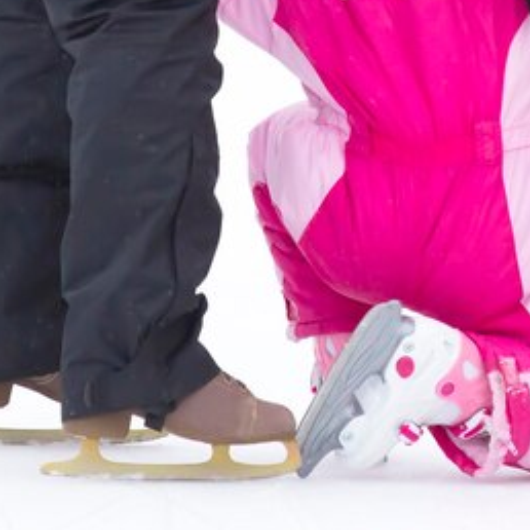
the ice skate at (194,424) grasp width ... 0.1 m.
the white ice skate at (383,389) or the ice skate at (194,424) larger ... The ice skate.
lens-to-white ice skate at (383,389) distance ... 3.3 m.
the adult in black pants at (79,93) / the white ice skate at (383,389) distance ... 0.5 m.
